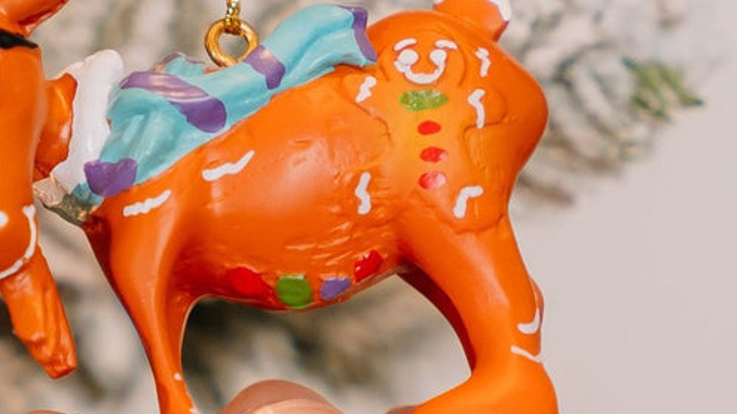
How much does the blue saddle blanket measure along its longest side? Answer in mm.
Approx. 32 millimeters.
